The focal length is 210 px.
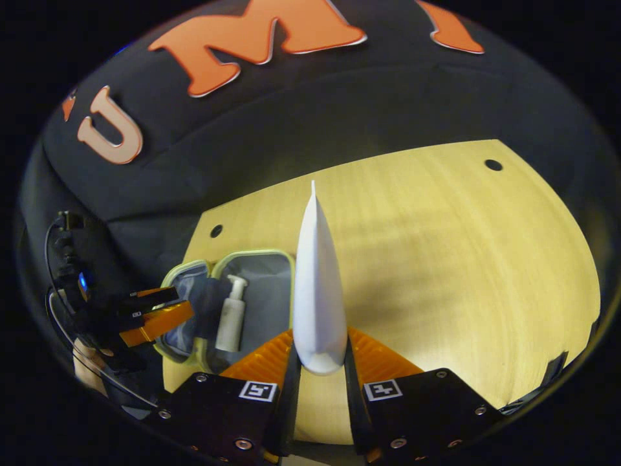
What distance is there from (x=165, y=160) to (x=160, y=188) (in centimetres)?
13.4

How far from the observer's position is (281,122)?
0.409 meters

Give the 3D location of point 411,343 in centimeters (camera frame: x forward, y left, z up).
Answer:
(26.0, -16.1, -20.0)

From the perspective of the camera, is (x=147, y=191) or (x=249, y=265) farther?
(x=147, y=191)

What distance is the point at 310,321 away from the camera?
0.326 ft

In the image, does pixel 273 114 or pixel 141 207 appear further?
pixel 141 207

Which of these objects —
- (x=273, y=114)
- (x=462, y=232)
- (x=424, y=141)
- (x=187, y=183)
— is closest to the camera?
(x=462, y=232)

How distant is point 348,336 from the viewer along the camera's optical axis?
0.123 metres

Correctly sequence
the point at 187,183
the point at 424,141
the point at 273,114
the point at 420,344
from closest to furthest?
the point at 420,344, the point at 273,114, the point at 424,141, the point at 187,183

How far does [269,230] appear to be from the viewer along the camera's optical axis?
54.3 cm

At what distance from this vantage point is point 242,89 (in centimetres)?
31.0

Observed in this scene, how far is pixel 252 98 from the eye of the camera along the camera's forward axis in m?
0.336

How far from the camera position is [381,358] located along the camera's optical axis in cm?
9.1

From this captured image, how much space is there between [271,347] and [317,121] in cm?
48.3

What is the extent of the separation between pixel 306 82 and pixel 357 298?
488mm

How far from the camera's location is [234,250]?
0.553 meters

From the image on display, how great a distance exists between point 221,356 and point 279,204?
0.468m

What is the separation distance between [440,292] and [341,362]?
277 millimetres

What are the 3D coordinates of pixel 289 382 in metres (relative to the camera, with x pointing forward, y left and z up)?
(0.075, 0.011, -0.081)

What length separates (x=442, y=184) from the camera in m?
0.411

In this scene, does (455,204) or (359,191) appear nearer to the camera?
(455,204)

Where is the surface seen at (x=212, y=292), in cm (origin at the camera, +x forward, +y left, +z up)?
(39.8, 21.4, -14.4)

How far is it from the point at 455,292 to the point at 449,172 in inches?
13.36
